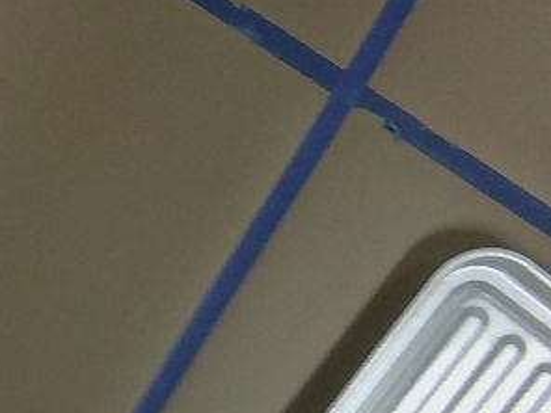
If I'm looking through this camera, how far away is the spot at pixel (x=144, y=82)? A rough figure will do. 329 mm
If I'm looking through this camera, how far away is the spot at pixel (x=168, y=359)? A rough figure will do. 340 mm
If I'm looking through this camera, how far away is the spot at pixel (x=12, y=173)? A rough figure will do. 325 mm
